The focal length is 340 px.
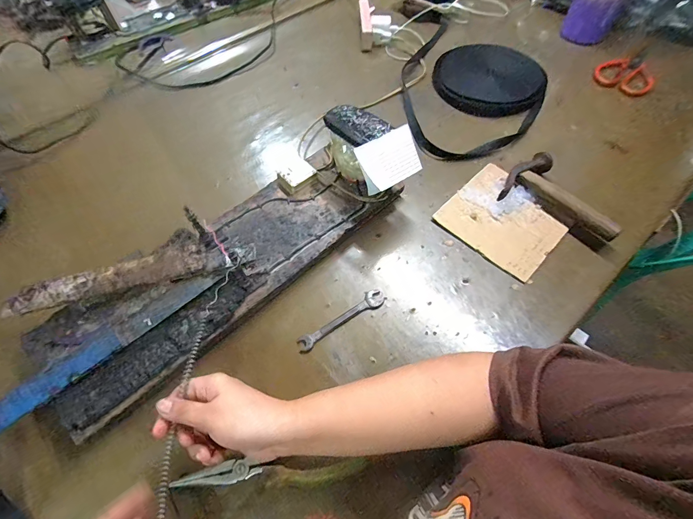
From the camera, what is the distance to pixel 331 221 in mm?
486

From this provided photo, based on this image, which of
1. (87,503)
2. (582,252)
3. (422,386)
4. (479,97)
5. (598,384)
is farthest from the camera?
(479,97)

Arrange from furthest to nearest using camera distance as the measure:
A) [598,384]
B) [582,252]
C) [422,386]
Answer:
[582,252]
[422,386]
[598,384]

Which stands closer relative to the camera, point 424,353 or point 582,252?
point 424,353

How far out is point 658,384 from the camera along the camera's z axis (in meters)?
0.219

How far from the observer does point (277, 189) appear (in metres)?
0.517

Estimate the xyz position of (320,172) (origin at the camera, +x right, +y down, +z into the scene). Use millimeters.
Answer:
(-40, -134, 523)

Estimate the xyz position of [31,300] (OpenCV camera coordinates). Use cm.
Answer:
(-34.7, 4.5, 37.6)

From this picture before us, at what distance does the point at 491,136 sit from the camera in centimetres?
60.7

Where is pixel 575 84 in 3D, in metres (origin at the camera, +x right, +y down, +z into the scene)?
(0.536, -0.410, 0.798)

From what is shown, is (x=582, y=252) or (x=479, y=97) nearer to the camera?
(x=582, y=252)

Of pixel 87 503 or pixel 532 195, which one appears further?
pixel 532 195

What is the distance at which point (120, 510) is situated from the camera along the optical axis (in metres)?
0.272

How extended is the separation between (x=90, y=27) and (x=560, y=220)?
0.972 m

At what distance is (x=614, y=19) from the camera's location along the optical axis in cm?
70.6

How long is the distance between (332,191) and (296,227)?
80 mm

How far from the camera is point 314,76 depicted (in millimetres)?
700

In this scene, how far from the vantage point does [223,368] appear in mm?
391

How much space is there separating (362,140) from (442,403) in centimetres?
31.5

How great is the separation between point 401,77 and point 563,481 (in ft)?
2.252

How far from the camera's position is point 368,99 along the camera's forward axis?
0.660m

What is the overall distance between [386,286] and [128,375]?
1.046 feet

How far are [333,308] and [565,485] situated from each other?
0.987 feet
